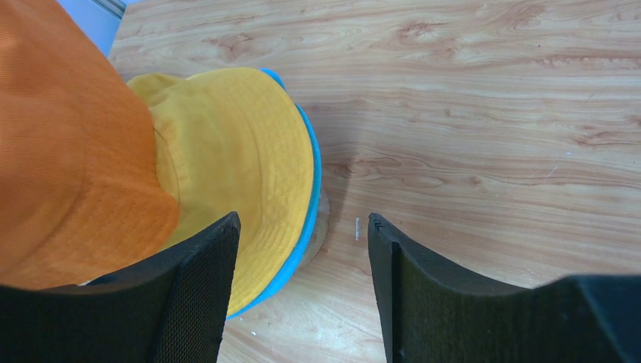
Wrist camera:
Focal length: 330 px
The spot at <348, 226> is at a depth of 15 inches.
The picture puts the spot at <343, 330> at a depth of 14 inches.
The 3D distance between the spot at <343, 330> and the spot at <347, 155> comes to 8 inches.
